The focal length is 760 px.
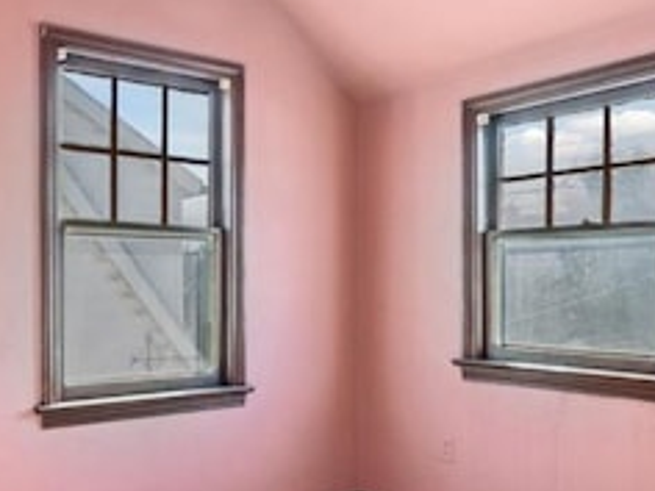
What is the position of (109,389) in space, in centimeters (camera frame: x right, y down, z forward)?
(-93, 61, 305)

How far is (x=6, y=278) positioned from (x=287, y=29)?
185cm

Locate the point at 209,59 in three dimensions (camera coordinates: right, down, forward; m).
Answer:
(-0.55, -0.82, 3.40)

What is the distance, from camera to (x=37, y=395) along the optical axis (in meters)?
2.76

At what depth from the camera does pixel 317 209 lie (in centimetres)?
388

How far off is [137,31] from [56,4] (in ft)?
1.19

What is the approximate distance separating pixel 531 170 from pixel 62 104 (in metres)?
2.04

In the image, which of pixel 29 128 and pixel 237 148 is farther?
pixel 237 148

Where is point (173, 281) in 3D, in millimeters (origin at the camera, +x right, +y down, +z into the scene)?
(-722, 168, 3375)

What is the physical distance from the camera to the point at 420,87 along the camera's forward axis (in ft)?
12.5

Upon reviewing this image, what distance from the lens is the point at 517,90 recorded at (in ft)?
11.4

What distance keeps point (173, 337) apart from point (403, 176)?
140cm

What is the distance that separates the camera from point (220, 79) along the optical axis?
11.3 feet

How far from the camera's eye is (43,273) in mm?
2785

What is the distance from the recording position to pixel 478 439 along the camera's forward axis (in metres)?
3.54

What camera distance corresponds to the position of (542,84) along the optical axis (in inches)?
134

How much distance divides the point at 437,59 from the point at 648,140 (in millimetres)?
969

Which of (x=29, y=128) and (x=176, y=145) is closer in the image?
(x=29, y=128)

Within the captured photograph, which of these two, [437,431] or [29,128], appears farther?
[437,431]

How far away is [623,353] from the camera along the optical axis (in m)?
3.22

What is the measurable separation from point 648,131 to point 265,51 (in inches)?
64.9
